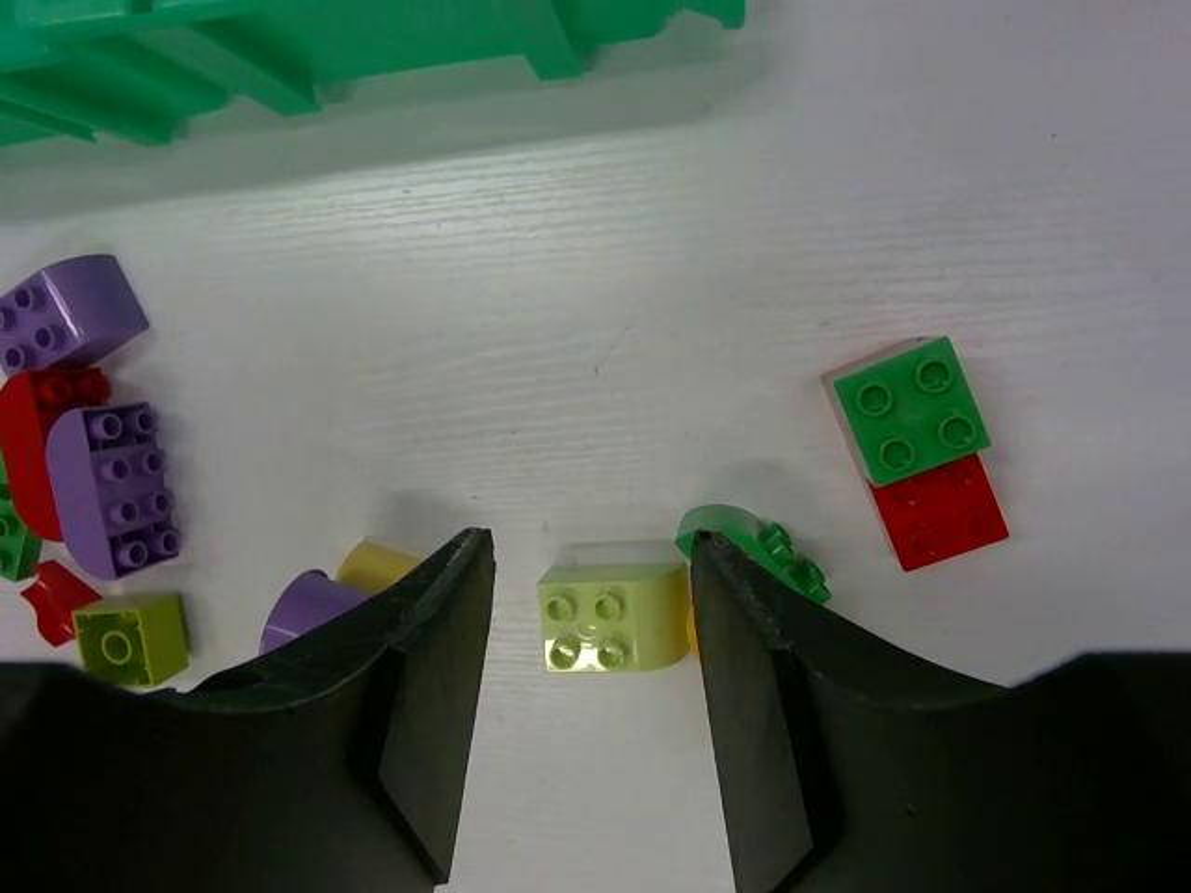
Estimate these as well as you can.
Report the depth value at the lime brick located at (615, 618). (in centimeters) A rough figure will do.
It's roughly 23 centimeters from the lens.
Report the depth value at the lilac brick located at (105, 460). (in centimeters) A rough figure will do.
It's roughly 26 centimeters from the lens.
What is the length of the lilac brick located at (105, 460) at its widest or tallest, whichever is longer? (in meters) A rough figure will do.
I'd put the lilac brick located at (105, 460) at 0.06 meters.
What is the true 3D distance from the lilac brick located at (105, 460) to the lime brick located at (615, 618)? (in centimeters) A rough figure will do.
Approximately 19 centimeters.
